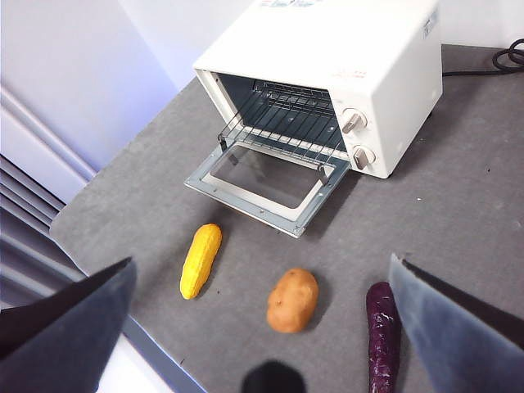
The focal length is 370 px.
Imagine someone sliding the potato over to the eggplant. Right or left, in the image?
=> right
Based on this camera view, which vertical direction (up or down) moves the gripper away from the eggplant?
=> up
